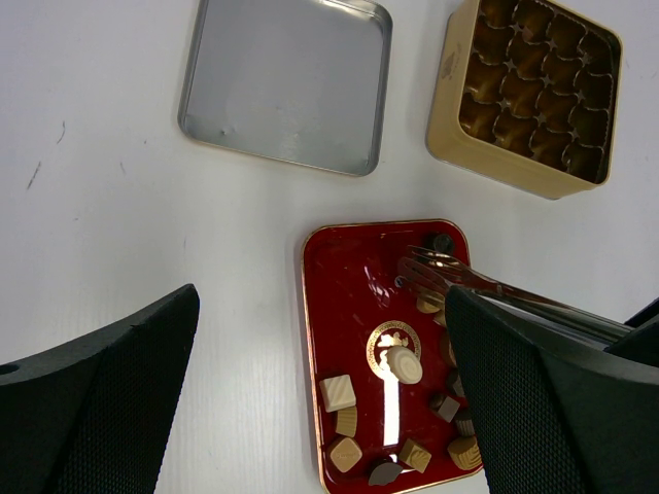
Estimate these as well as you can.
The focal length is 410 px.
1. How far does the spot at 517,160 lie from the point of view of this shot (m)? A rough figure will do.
0.38
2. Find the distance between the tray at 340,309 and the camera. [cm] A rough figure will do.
37
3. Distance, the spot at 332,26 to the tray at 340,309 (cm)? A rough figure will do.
28
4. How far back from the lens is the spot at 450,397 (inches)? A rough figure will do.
14
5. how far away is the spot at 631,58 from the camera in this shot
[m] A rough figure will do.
0.51
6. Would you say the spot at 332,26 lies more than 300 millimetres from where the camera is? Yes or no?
yes
